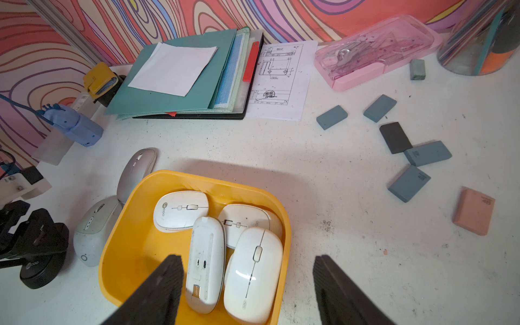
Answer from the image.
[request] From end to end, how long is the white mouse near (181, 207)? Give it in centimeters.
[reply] 9.1 cm
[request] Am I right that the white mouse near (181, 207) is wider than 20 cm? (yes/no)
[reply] No
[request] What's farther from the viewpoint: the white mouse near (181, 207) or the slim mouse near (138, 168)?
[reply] The slim mouse
